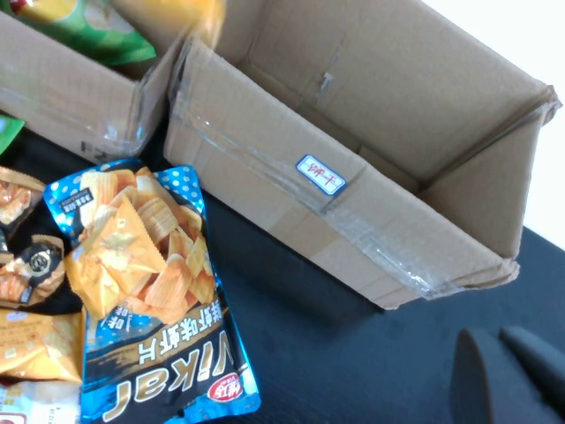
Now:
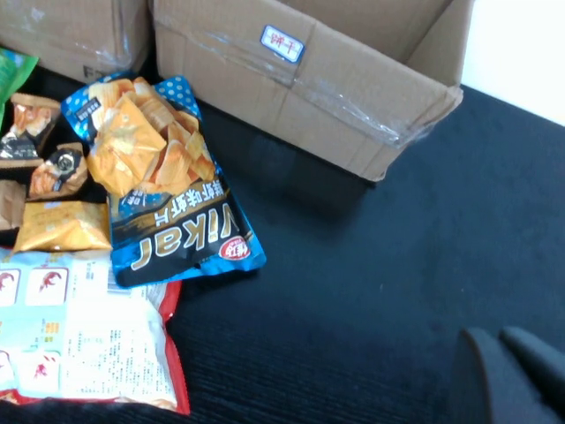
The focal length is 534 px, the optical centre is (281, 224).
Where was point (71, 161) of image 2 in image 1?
[47, 260]
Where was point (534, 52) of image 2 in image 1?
out of view
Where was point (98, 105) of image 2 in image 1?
[90, 198]
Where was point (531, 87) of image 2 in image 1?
[555, 219]
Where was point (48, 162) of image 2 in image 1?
[19, 259]
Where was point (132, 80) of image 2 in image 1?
[135, 172]
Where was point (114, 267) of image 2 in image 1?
[82, 417]
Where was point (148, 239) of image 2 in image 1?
[128, 382]
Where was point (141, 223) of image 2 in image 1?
[122, 356]
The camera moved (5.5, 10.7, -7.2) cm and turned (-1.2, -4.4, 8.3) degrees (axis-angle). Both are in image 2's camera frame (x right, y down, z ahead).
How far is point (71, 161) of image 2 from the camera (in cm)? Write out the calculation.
In image 1: (47, 260)
Lens distortion: small
With the camera's turn undone = (47, 260) rotated by (1.2, 4.4, -8.3) degrees = (101, 277)
Shift in y = 277 - 161 = 116 px
Pixels from centre = 277 - 224 = 53 px
Depth = (focal length * move down - pixels from centre * move ahead) / shift = (534 * 10.7 - 53 * (-7.2)) / 116 = (5713.8 - (-381.6)) / 116 = 6095.4 / 116 = 52.5 cm
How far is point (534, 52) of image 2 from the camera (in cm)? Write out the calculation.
In image 1: out of view, so can't triangulate
Depth by eye ~ 66.6 cm
